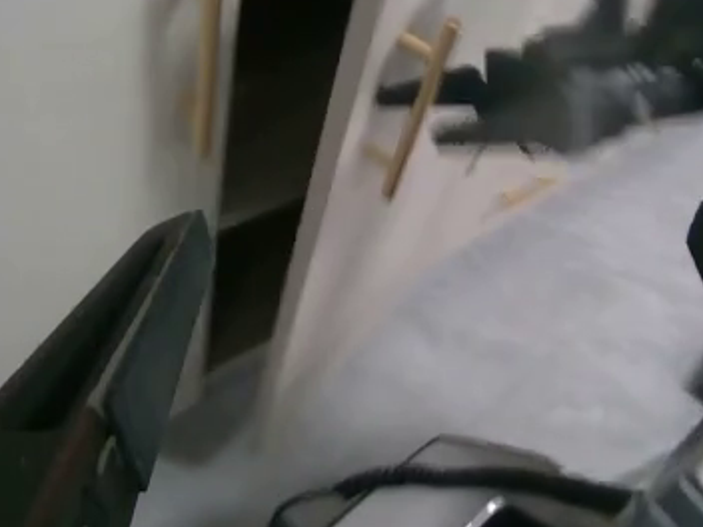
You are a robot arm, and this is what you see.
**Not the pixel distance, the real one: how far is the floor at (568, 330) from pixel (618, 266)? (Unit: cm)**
23.4

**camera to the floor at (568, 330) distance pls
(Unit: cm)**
114.8

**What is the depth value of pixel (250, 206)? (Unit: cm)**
61.4

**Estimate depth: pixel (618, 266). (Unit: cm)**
128.4

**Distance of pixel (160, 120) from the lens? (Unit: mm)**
448

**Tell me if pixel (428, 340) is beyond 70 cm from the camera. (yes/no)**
yes

